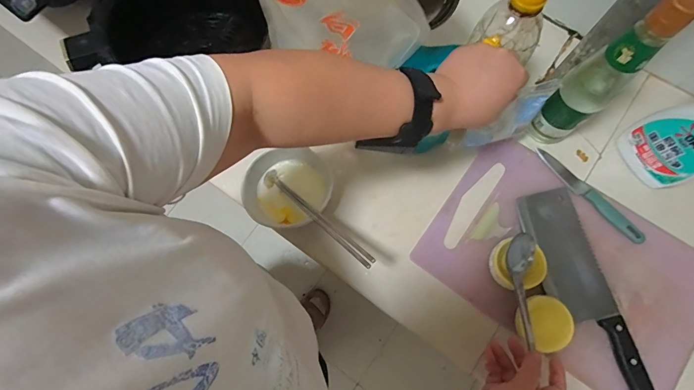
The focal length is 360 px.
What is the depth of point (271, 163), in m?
0.51
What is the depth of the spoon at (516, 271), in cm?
47.0
